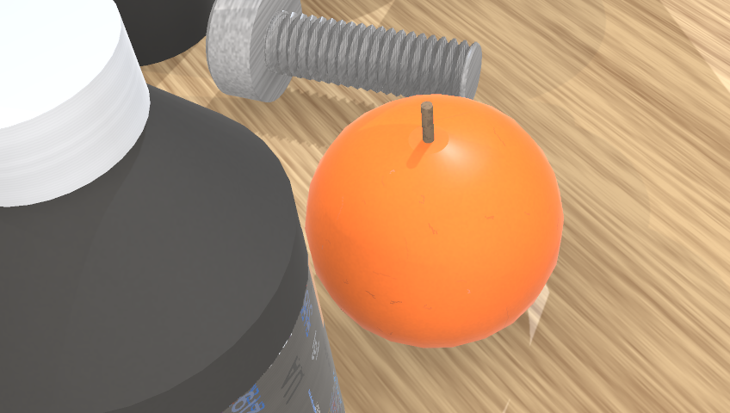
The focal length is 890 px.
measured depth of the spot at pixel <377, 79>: 260 millimetres
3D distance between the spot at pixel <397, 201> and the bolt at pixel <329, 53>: 89 millimetres
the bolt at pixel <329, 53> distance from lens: 261 millimetres
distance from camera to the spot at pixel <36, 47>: 110 millimetres
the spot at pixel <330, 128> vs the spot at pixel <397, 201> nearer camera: the spot at pixel <397, 201>
